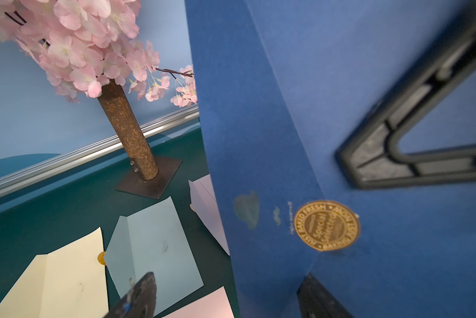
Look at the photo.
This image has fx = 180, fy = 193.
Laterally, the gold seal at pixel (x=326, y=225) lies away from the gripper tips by 1.5 in to the right.
